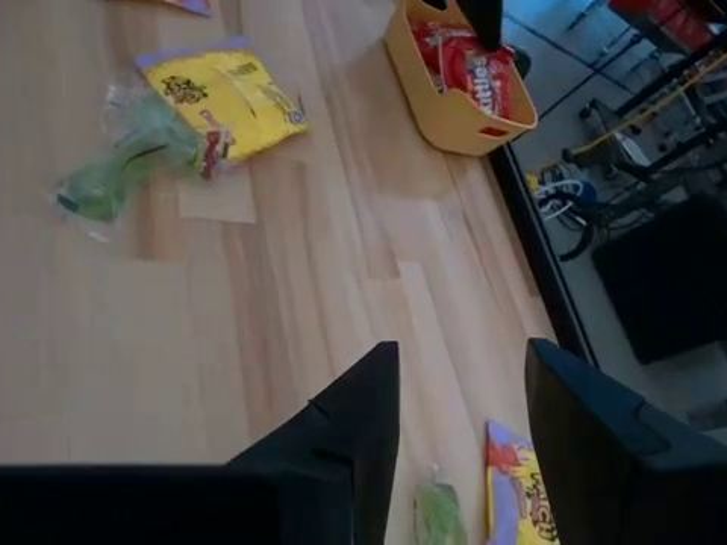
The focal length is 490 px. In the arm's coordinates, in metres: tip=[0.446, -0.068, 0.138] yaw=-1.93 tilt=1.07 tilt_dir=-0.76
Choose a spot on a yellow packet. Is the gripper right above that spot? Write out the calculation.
Yellow packet: at (212, 82)
Going straight down, the gripper lands at: (227, 474)
Error right in the image ≈ -0.056 m
Error up in the image ≈ 0.210 m
Image right, in the arm's axes = (cos(yaw), sin(yaw)) = (cos(-1.93), sin(-1.93)) = (-0.352, -0.936)
Image up, in the arm's axes = (-sin(yaw), cos(yaw)) = (0.936, -0.352)
Move = error right × image right + error up × image up = -0.056 × (-0.352, -0.936) + 0.210 × (0.936, -0.352) = (0.216, -0.022) m
New position = tip + move = (0.446, -0.068) + (0.216, -0.022) = (0.662, -0.090) m
Distance to move = √(0.216² + (-0.022)²) = 0.217 m
Lined up (within 0.02 m)? 0.217 ≥ 0.02, so no
